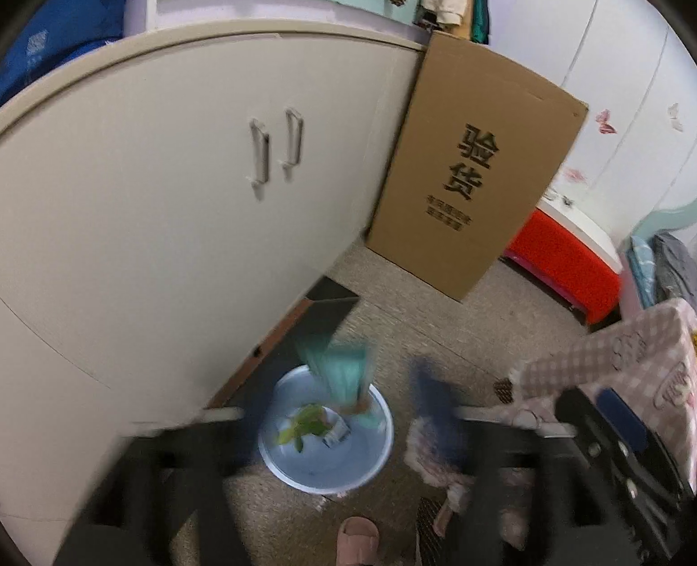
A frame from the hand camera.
- Need depth of the bin at column 376, row 467 from the camera. I need it in centimetres. Roughly is fine. Say it as you would aloud.
- forty centimetres
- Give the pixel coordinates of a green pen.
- not in the image
- Let me know the depth of the point at column 542, row 364. I need it in centimetres. Roughly is fine. Say it as you would aloud.
- thirty-seven centimetres
- What depth would a depth sensor at the camera report for the point at column 387, row 207 in centimetres? Roughly is fine. Say it as you would aloud.
- ninety centimetres
